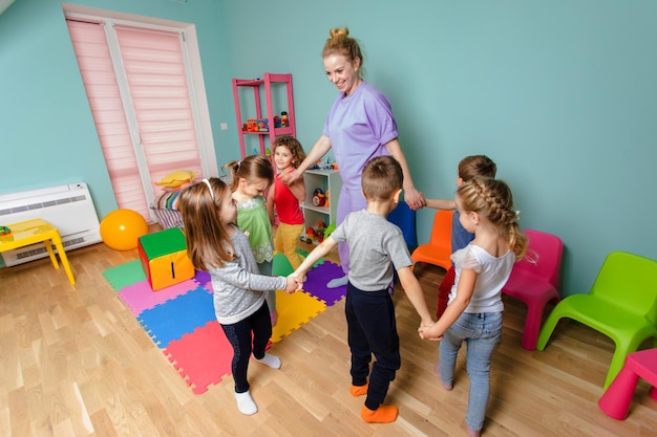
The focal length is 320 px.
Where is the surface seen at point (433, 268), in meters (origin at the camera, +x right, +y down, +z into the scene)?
(0.87, 0.42, 2.65)

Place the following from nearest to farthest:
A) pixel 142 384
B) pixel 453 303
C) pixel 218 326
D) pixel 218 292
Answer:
pixel 453 303, pixel 218 292, pixel 142 384, pixel 218 326

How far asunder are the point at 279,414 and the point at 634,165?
85.1 inches

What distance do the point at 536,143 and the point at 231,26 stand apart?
359 centimetres

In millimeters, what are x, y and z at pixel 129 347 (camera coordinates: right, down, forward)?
(-1176, 763, 1899)

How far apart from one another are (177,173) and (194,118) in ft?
2.91

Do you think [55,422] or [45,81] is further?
[45,81]

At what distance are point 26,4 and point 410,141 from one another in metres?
3.51

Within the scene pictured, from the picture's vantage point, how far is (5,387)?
1650 millimetres

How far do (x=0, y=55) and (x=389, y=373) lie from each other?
12.9 feet

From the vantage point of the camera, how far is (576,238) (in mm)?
1938

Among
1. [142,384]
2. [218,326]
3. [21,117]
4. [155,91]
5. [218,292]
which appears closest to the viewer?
[218,292]

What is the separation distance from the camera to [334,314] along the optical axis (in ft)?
6.94

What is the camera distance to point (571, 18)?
1.68 m

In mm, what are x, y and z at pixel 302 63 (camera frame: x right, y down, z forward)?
(-249, -1506, 3113)

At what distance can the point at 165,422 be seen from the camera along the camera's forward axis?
144cm

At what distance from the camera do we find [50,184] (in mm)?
3133

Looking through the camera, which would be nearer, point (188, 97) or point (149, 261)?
point (149, 261)

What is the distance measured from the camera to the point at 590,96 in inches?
67.3

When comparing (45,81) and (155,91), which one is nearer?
(45,81)

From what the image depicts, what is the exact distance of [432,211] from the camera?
2.55 meters

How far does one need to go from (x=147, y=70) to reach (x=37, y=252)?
88.9 inches

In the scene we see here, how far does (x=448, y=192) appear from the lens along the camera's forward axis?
2402mm
